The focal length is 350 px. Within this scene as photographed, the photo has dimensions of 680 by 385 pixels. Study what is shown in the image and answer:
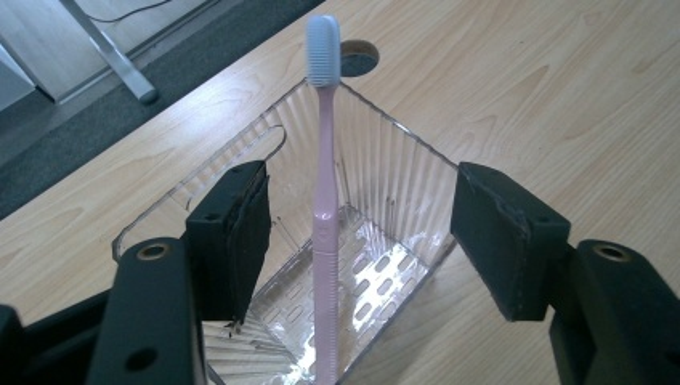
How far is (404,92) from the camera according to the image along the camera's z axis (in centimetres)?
29.3

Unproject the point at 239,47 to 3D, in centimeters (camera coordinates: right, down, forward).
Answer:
(-36.9, -53.4, 127.4)

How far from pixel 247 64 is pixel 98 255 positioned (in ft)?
0.677

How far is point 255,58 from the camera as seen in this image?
335 millimetres

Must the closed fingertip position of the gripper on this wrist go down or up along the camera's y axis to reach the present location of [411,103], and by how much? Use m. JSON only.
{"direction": "up", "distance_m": 0.075}

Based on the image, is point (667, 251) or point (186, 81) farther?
point (186, 81)

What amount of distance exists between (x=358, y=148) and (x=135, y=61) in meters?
1.454

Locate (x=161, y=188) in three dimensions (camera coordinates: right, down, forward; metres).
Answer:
(-0.142, -0.003, 0.276)

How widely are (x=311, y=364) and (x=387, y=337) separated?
4.7 cm

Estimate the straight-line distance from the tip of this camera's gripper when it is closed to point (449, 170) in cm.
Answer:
4.1

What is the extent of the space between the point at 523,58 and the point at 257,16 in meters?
1.286

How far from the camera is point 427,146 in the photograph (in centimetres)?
13.5

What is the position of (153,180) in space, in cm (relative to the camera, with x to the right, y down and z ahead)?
(-15.2, -1.0, 28.1)

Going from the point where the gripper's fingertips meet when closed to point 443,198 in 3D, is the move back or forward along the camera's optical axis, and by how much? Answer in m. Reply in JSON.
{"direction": "forward", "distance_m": 0.040}

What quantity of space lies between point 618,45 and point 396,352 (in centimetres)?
30.7

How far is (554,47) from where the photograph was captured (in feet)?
0.973

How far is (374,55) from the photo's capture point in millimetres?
325

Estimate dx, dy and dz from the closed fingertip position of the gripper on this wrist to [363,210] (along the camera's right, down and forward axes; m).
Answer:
(0.006, 0.010, 0.126)

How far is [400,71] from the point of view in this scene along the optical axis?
304mm

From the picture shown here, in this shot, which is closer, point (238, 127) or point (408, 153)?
point (408, 153)

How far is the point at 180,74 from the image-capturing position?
4.091 feet

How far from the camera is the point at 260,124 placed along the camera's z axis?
144 millimetres

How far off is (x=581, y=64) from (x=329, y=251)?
0.891 feet

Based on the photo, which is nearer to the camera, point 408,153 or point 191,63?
point 408,153

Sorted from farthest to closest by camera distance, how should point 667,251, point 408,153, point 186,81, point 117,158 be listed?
1. point 186,81
2. point 117,158
3. point 667,251
4. point 408,153

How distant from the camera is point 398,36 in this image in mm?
325

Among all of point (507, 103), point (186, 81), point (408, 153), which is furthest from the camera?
point (186, 81)
